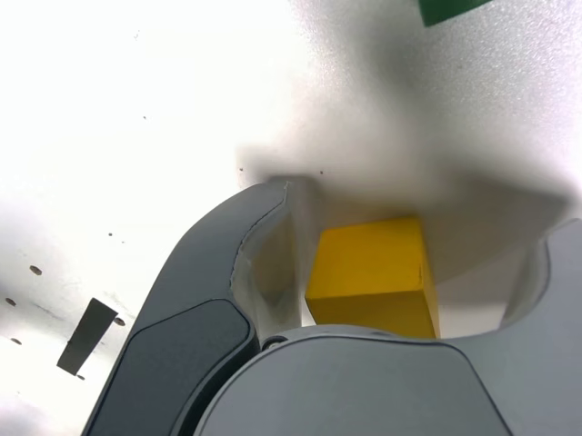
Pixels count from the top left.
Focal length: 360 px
Out of the yellow cube @ column 373, row 272 and pixel column 116, row 129, closest to the camera is the yellow cube @ column 373, row 272.
Looking through the camera, pixel column 342, row 219 is about 149 millimeters away.
From the lens, pixel column 149, row 35 is about 124 millimeters away.
Measured point to point, the yellow cube @ column 373, row 272 and pixel column 462, row 79 are 67 millimeters apart.
Of pixel column 386, row 158 and pixel column 462, row 79, nearest the camera position is pixel column 462, row 79.
Measured point to point, pixel column 342, row 219 and pixel column 96, row 344 are 241 millimeters apart.
